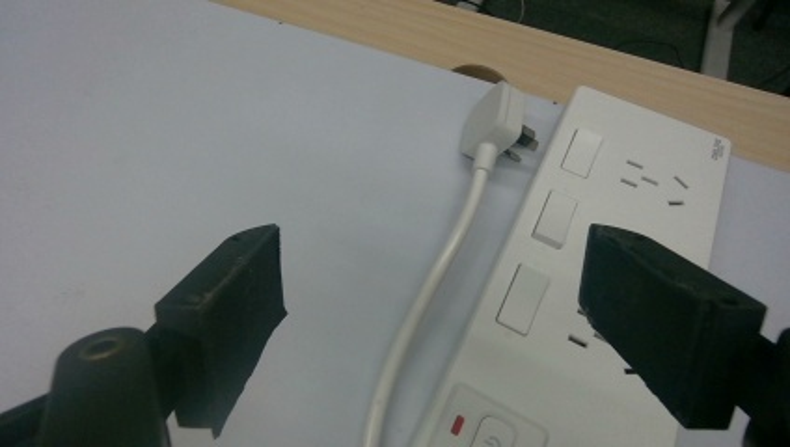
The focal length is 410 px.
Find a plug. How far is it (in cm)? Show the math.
Location: (494, 121)
Endpoints: (465, 154), (523, 96)
Size in the image = sqrt((523 - 465)^2 + (154 - 96)^2) = 82 px
True size: about 4.3 cm
Distance = focal length * true size / size in the image = 410 * 4.3 / 82 = 21.5 cm
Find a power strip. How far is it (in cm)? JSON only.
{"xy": [541, 388], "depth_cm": 15.5}
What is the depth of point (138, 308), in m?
0.193
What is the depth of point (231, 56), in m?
0.277
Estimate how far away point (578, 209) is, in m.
0.194
